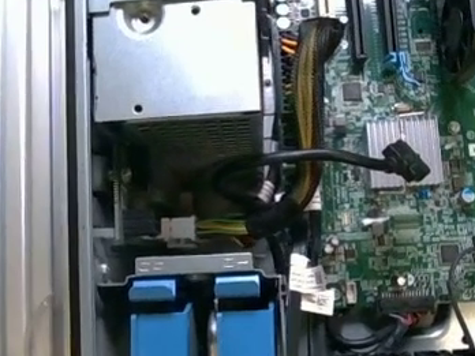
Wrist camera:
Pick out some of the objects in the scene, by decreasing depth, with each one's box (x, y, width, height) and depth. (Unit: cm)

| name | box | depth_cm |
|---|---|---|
| black power cable | [325, 312, 86, 44] | 33.4 |
| blue cable | [385, 50, 37, 37] | 32.8 |
| silver heatsink | [366, 115, 79, 75] | 32.7 |
| black power cable | [210, 140, 220, 99] | 27.4 |

